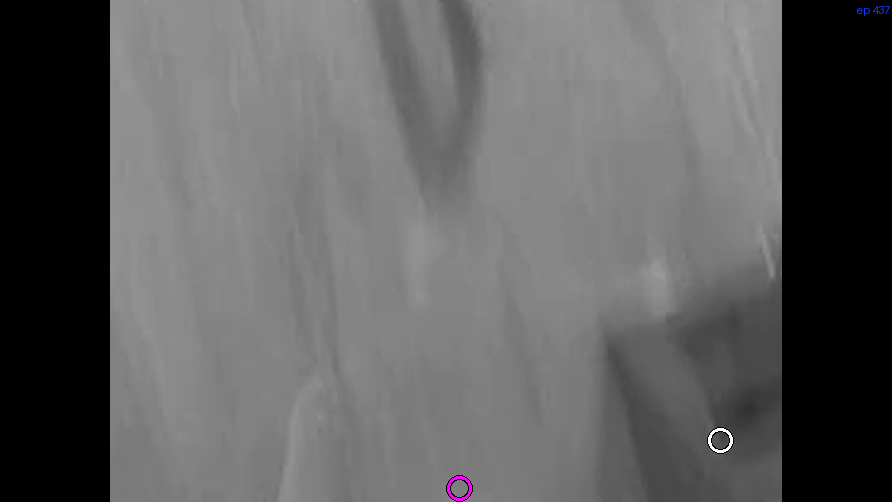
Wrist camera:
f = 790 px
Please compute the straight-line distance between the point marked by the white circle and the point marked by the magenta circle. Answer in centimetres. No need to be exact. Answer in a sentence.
They're about 16 cm apart.
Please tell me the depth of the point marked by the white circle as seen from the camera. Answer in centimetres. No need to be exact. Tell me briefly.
About 46 cm from the camera.
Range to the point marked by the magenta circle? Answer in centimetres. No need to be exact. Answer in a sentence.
Its depth is about 52 cm.
